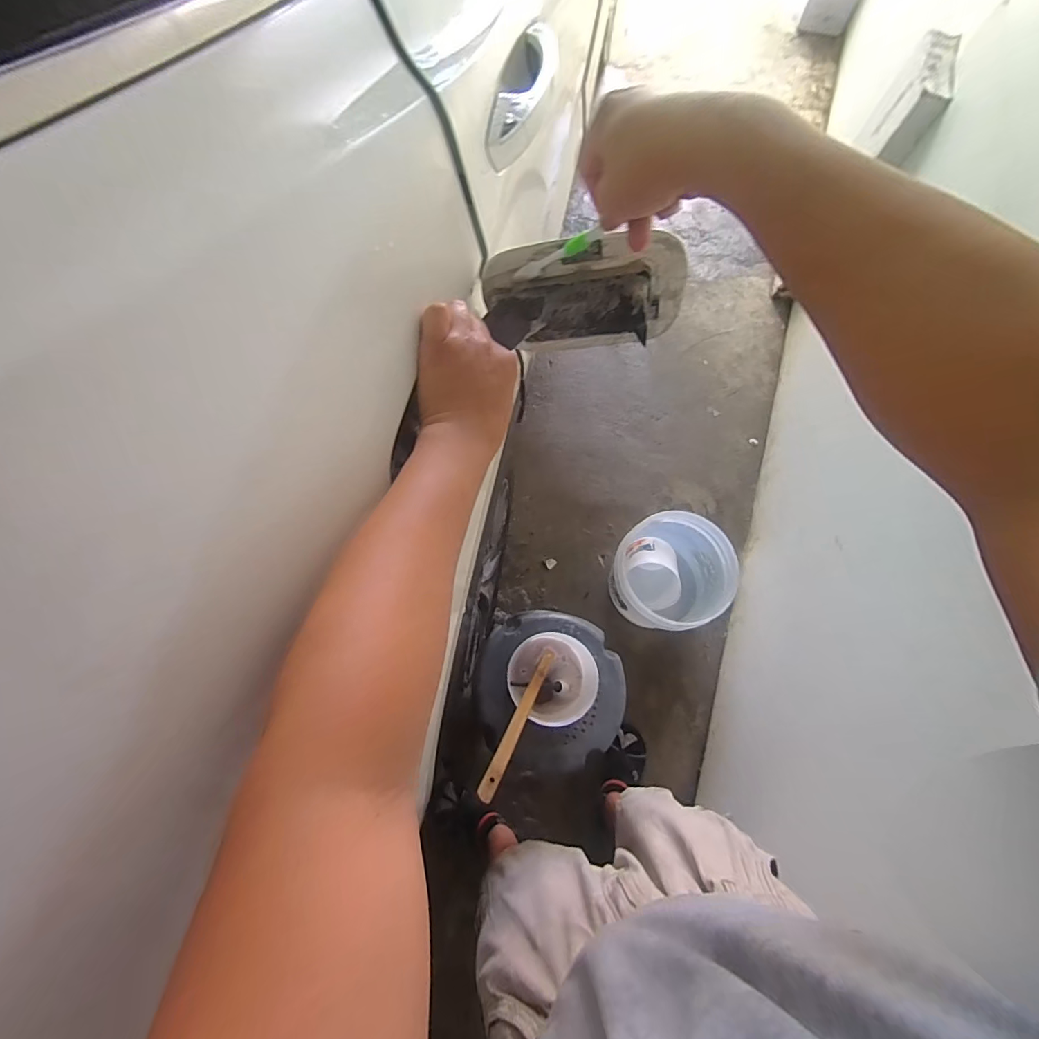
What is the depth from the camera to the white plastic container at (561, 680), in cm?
85.0
